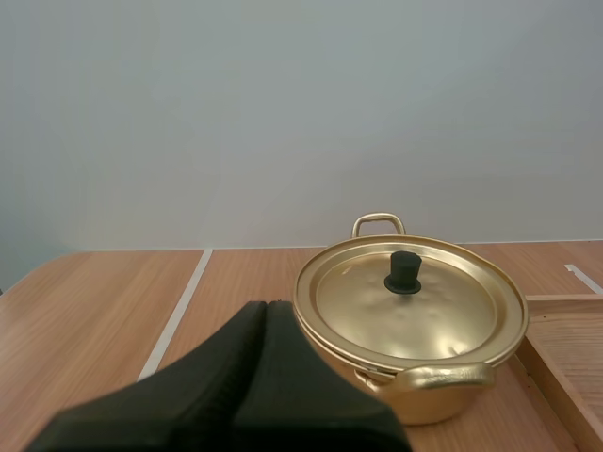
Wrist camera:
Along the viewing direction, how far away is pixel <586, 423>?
23.2 centimeters.

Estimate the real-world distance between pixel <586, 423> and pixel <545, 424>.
2.8 centimeters.

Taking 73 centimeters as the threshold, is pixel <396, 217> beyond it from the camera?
No.

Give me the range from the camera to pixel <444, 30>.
37.1 centimeters.

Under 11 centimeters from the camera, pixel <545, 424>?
No.

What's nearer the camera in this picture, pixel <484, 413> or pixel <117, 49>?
Pixel <484, 413>.

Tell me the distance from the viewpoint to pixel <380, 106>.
41.1 centimeters.

